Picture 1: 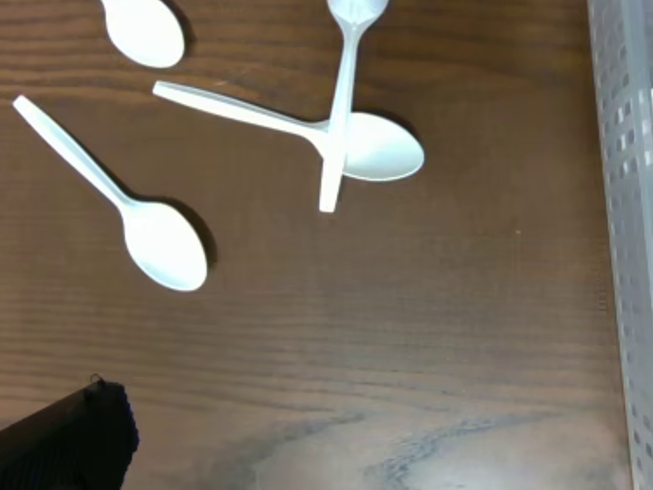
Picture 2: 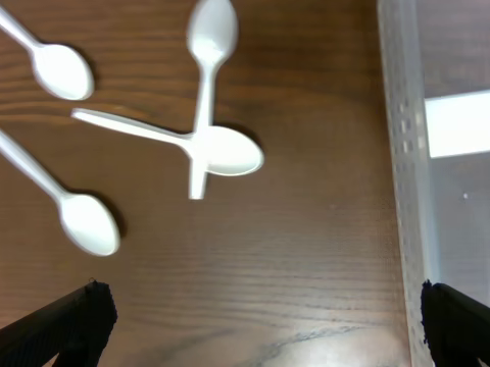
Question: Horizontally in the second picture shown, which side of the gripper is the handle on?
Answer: left

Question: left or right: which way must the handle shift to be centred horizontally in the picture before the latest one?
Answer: right

